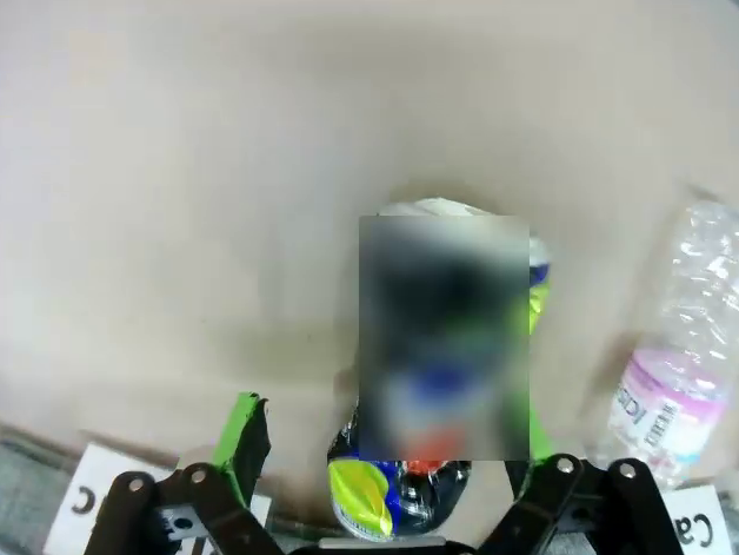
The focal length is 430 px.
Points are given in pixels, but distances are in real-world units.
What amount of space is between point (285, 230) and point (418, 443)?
94 mm

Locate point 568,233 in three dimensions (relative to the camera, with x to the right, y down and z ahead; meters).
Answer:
(0.084, -0.019, 0.166)

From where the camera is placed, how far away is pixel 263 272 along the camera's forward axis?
169 mm

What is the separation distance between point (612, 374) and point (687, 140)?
0.121m

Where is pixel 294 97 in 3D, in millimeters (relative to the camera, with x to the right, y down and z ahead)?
(-28, -67, 148)

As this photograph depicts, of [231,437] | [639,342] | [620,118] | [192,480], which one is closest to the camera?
[192,480]

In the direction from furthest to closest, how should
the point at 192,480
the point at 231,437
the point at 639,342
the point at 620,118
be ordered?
the point at 639,342
the point at 620,118
the point at 231,437
the point at 192,480

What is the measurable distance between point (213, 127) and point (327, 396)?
0.410 ft

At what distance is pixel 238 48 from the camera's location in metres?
0.141

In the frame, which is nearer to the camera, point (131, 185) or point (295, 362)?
point (131, 185)

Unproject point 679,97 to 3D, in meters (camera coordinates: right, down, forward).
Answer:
(0.141, -0.083, 0.145)

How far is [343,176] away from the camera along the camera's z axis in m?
0.158

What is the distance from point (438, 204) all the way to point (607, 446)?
17.4 centimetres

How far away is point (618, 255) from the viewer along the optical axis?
0.553ft

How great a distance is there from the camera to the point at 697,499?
8.41 inches

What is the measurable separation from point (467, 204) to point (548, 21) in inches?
3.29

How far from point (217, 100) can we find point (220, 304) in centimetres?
8.3

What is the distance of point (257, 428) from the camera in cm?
14.0

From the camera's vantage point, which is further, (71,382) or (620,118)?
(71,382)

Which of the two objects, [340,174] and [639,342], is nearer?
[340,174]

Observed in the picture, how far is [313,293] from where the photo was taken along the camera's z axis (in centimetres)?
17.2

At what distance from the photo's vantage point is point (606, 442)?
0.205 metres

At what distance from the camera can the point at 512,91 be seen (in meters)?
0.148
